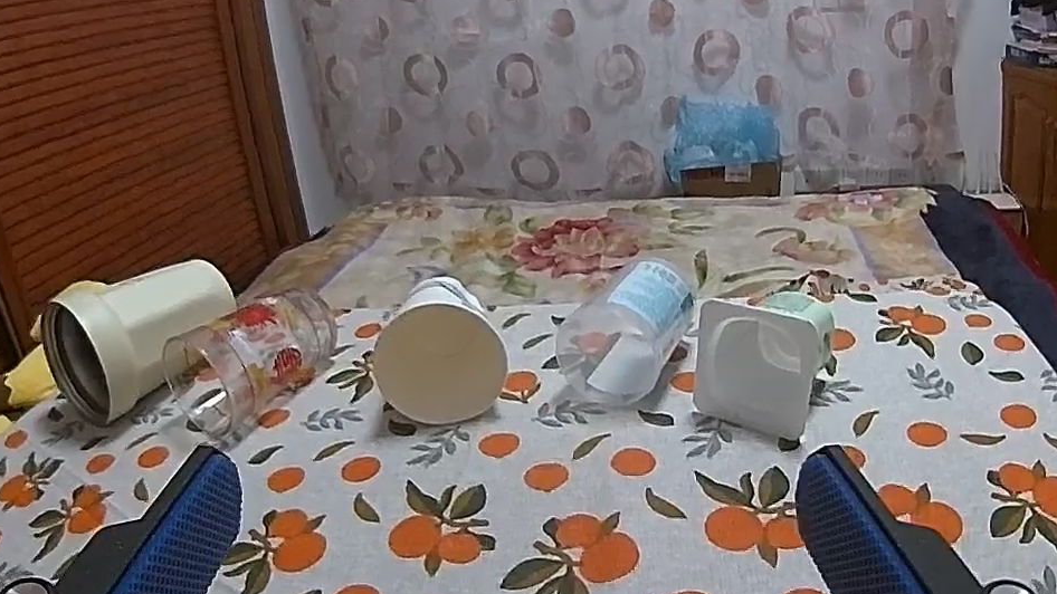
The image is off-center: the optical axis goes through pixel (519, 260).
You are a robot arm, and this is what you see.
<question>xyz of the paper cup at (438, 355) relative to the camera, in centimeters, axes x right, y down, z forward.</question>
<answer>(-4.2, 4.9, 36.0)</answer>
